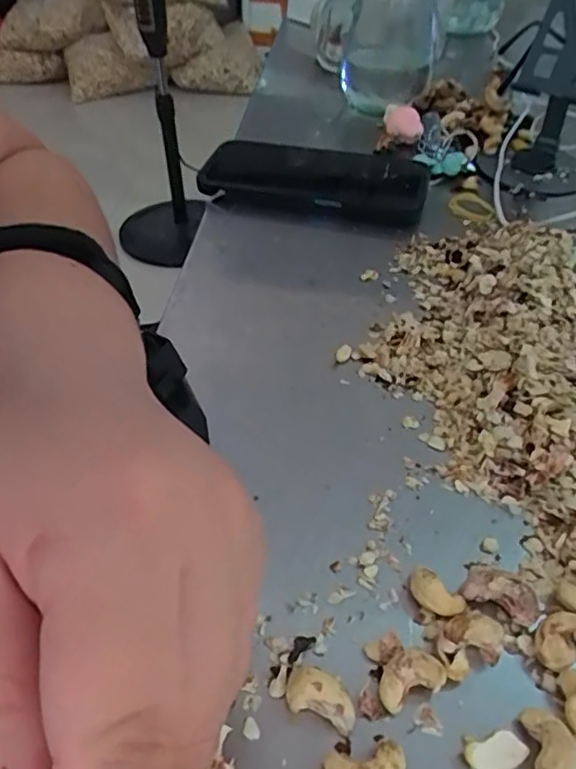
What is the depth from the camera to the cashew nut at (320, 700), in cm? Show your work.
Edge pixels: (286, 684), (355, 716)
Actual size parallel to the image plane ≈ 2.5 cm
Size in the image = √((355 − 286)² + (716 − 684)²) = 76 px
Focal length ≈ 610 px
Distance = focal length × actual size ÷ size in the image = 610 × 2.5 ÷ 76 = 20.1 cm
